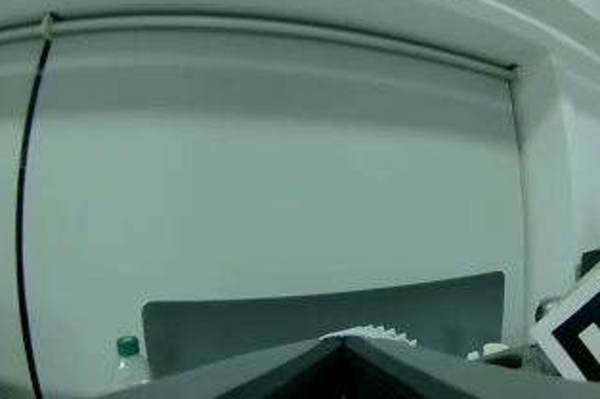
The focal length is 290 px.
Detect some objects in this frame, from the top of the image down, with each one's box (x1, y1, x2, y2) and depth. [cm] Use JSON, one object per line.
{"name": "gray desk divider", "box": [143, 271, 504, 376], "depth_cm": 61.5}
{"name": "white bottle", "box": [111, 336, 151, 391], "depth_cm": 32.7}

